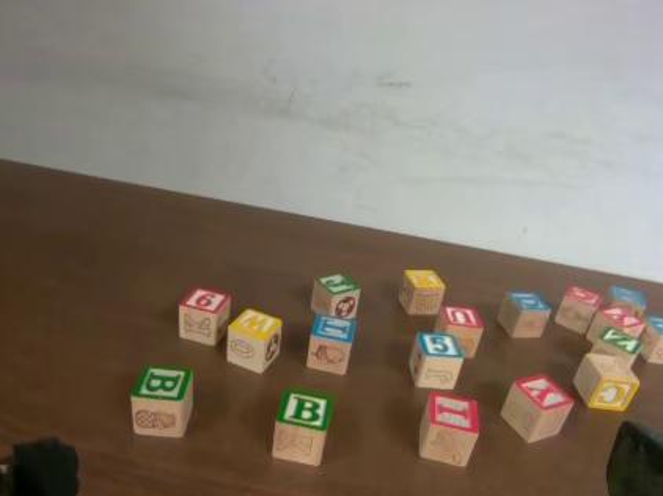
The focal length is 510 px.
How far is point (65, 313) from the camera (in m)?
0.40
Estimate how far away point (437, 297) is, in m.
0.46
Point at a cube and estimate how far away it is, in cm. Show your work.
Location: (164, 386)
Edges: (161, 366), (161, 435)
Size in pixels = 435 - 366 = 69 px
True size ≈ 4.1 cm
Distance from the camera = focal length × true size / size in pixels = 510 × 4.1 / 69 = 30.3 cm
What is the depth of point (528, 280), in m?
0.56
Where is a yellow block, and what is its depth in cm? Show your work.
Location: (255, 324)
Edges: (237, 317), (276, 331)
Size in pixels = √((276 - 237)² + (331 - 317)²) = 41 px
True size ≈ 3.1 cm
Distance from the camera = focal length × true size / size in pixels = 510 × 3.1 / 41 = 38.6 cm
